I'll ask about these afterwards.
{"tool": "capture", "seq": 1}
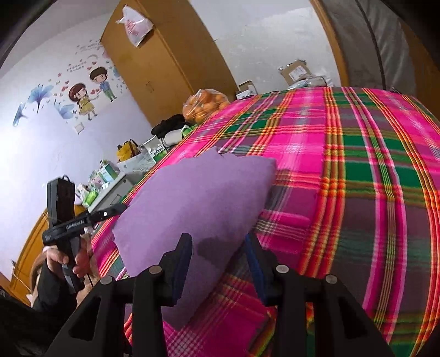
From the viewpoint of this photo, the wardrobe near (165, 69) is 95.8 cm away.
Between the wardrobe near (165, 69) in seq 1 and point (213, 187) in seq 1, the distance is 126.8 cm.
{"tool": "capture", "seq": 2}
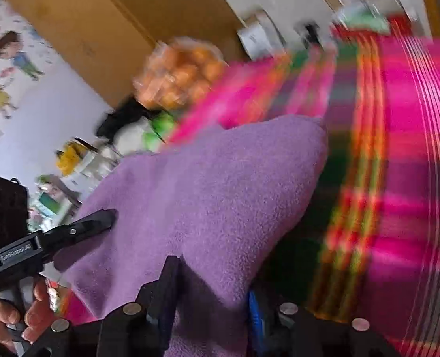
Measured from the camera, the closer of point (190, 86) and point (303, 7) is point (190, 86).
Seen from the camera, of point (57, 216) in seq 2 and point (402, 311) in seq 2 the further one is point (57, 216) in seq 2.
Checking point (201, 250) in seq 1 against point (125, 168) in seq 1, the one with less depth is point (201, 250) in seq 1.
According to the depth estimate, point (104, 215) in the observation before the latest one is 23.6 cm from the camera.
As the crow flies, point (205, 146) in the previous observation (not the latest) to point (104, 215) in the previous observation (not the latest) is 26.7 cm.
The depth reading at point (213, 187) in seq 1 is 17.0 cm.
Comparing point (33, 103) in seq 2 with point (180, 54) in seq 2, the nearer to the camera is point (180, 54) in seq 2.
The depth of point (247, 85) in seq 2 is 34.1 cm.
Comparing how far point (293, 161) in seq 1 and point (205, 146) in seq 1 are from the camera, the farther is point (205, 146) in seq 1.
